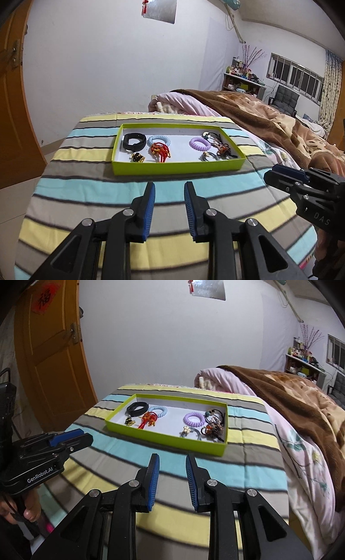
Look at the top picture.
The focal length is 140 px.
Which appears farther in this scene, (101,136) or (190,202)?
(101,136)

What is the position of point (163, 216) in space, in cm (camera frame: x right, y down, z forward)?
(-1.3, 11.2, 18.3)

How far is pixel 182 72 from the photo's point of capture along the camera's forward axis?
5.214 ft

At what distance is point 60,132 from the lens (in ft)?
3.146

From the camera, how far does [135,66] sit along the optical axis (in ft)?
3.853

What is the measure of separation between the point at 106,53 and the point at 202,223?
1.314 meters

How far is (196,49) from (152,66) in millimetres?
714

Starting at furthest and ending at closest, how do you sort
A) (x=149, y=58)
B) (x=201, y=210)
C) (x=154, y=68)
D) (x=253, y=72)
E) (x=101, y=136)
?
(x=253, y=72)
(x=154, y=68)
(x=149, y=58)
(x=101, y=136)
(x=201, y=210)

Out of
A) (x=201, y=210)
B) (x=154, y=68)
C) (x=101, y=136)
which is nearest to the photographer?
(x=201, y=210)

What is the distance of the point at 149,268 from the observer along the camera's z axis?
0.111m

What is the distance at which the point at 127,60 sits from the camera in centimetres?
108.8

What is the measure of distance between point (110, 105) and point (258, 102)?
161.6 cm

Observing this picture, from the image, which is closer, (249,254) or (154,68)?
(249,254)

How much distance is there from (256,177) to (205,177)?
133mm

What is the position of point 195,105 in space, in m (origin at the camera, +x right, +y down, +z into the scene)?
(0.118, -0.177, 0.681)

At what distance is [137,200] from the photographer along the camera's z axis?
9.0cm

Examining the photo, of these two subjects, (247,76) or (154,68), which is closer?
(154,68)

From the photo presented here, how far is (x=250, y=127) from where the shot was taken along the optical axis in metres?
0.667

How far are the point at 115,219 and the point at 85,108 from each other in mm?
1282

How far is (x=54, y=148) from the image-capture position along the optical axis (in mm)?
942

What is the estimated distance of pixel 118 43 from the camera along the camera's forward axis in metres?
0.937

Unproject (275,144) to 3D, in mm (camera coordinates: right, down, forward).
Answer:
(484, 11, 520)

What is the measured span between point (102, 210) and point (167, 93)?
0.717 meters
